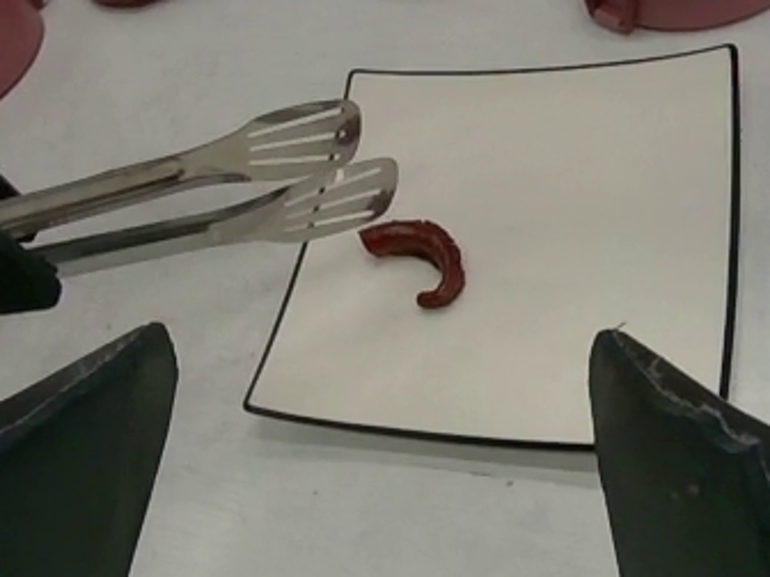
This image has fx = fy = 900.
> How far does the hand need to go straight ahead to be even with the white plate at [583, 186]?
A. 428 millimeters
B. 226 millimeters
B
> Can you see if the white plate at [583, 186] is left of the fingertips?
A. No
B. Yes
A
